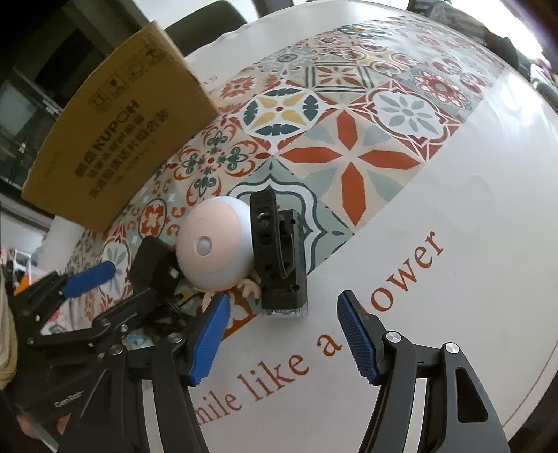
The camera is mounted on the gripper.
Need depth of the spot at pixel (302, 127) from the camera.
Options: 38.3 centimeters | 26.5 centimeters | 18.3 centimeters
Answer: 18.3 centimeters
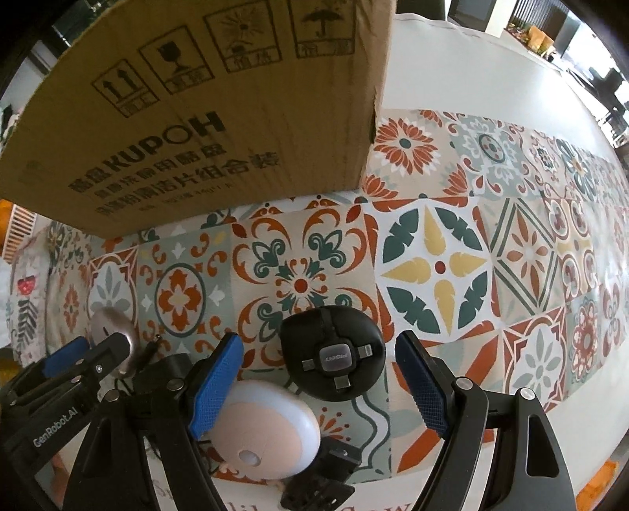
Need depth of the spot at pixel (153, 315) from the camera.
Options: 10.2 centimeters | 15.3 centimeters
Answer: 15.3 centimeters
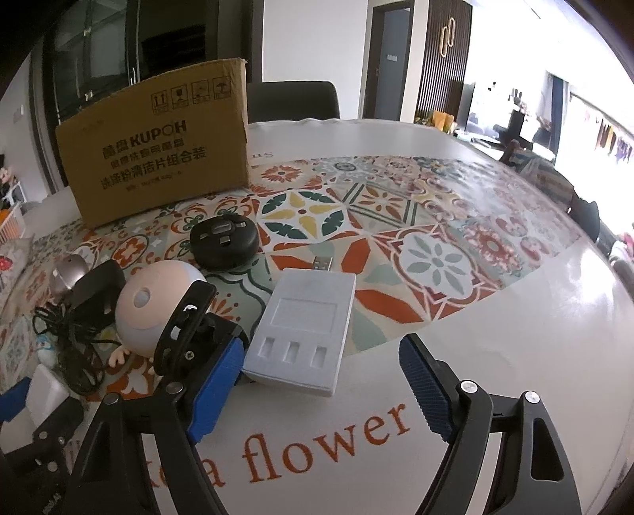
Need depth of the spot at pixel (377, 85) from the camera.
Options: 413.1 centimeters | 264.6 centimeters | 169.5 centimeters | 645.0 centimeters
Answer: 264.6 centimeters
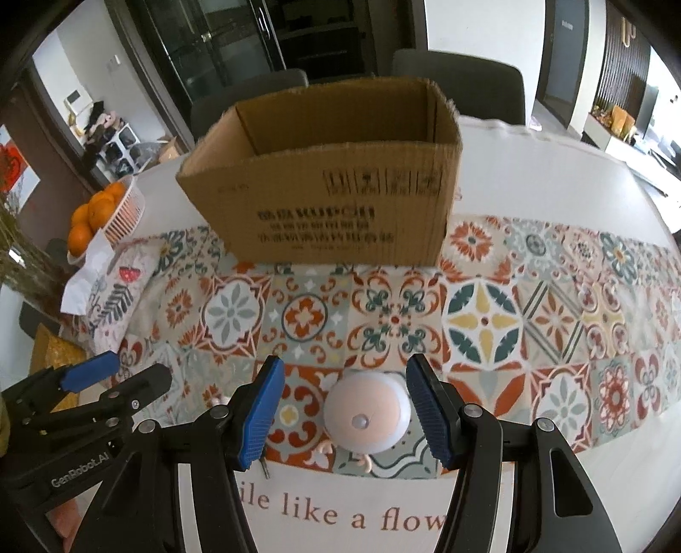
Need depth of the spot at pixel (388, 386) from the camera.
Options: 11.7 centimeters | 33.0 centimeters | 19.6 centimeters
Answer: 19.6 centimeters
